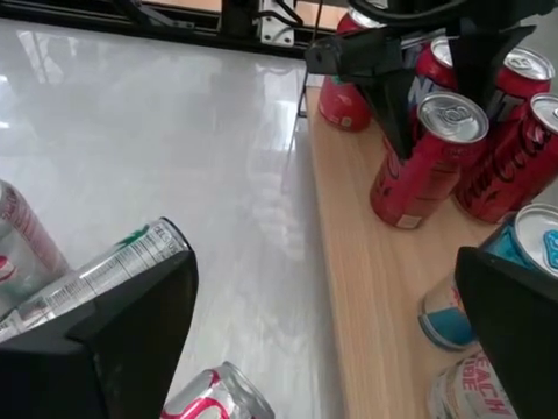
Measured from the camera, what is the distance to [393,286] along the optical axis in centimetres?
32.5

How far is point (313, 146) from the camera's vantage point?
16.47 inches

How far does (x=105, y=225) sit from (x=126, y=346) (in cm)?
34.6

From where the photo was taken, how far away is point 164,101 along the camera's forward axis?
49.5 cm

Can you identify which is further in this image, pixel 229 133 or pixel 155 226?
pixel 229 133

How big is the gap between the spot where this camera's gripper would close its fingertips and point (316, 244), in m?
0.289

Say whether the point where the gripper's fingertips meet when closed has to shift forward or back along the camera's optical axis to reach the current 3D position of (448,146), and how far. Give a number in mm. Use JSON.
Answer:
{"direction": "forward", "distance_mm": 161}

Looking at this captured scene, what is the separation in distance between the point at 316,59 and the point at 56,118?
35.5 centimetres

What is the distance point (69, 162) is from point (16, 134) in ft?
0.250

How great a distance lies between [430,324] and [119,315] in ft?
0.927

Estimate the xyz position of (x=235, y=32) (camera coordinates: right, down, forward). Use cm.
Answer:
(-6.6, -27.0, 57.0)

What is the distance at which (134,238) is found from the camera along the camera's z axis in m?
0.312

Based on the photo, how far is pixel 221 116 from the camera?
49.3 centimetres

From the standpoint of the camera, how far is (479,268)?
0.097 meters

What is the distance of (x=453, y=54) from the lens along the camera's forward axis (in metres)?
0.291

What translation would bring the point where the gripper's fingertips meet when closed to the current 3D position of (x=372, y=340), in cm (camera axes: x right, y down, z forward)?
(6.1, 8.6, 18.7)

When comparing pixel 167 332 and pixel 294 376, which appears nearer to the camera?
pixel 167 332

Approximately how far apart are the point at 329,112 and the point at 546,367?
1.238ft

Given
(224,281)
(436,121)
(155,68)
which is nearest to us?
(436,121)

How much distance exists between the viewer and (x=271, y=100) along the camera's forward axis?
52.5 centimetres

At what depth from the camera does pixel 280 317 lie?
0.346m

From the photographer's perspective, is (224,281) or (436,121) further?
(224,281)

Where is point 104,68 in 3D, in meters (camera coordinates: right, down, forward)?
(-0.241, -0.195, 0.520)

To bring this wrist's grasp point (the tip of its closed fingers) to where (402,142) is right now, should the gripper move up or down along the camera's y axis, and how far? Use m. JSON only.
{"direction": "up", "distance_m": 0.068}

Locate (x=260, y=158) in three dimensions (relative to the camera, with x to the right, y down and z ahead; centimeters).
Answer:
(-2.2, -6.1, 45.8)

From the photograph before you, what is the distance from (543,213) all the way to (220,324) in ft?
0.854

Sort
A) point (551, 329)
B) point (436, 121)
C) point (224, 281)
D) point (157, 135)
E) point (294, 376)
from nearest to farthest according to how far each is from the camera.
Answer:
1. point (551, 329)
2. point (436, 121)
3. point (294, 376)
4. point (224, 281)
5. point (157, 135)
